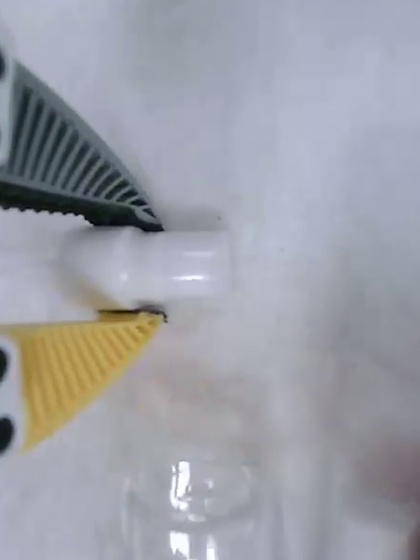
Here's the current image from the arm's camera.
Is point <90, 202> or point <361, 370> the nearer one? Point <90, 202>.
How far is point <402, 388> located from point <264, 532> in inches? About 2.4 inches apart.
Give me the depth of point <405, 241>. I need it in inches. It's about 4.8 inches away.
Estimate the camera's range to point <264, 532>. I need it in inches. It's roughly 5.1 inches from the lens.
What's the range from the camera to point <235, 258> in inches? I'd say 5.4 inches.
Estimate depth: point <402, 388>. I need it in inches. 4.8 inches from the camera.
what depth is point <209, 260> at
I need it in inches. Roughly 4.5 inches from the viewpoint.
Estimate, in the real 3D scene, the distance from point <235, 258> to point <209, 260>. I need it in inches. roughly 0.9 inches
